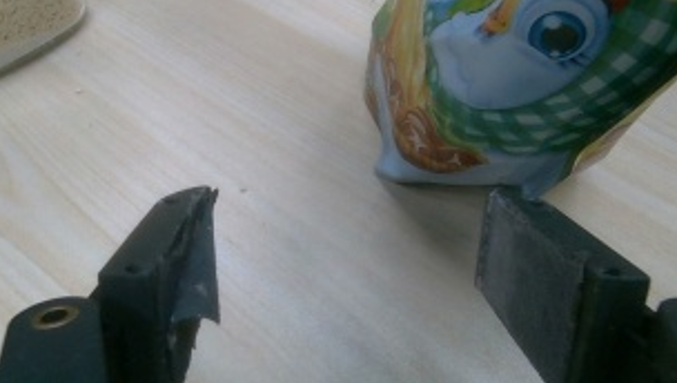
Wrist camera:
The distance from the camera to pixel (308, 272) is 15 centimetres.
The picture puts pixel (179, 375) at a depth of 7 centimetres.
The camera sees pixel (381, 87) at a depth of 16 centimetres.
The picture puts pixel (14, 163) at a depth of 16 centimetres.
